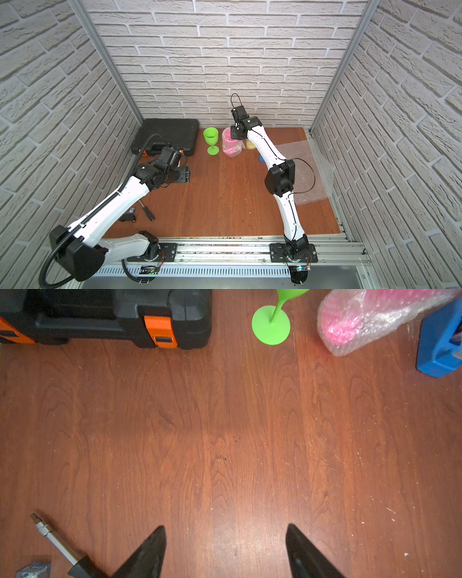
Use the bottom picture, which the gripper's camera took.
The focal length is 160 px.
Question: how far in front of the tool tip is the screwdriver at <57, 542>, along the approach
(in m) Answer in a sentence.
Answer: For the fingertips to be even with the screwdriver at <57, 542>, the arm must advance 0.079 metres.

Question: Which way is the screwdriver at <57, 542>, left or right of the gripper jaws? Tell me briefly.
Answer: The screwdriver at <57, 542> is positioned to the gripper's left.

